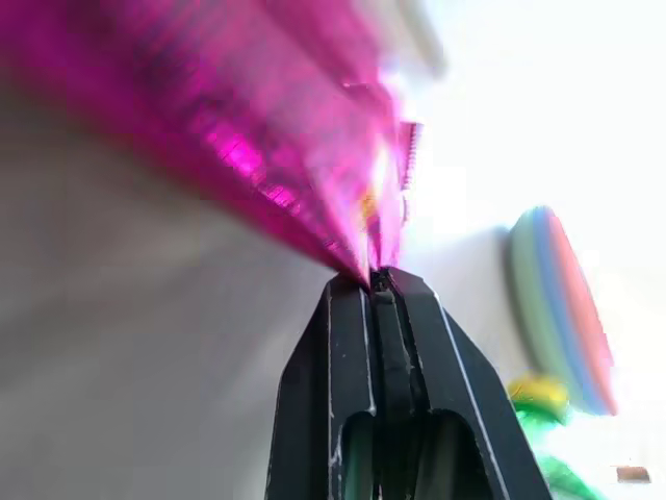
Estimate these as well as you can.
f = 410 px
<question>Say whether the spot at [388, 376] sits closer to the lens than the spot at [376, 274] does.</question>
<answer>Yes.</answer>
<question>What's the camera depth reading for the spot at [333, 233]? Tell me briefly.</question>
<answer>Close to 8.0 cm.</answer>
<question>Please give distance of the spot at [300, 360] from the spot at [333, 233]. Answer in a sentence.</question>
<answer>That's roughly 2.6 cm.</answer>
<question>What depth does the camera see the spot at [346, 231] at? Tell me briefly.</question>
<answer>About 8.1 cm from the camera.</answer>
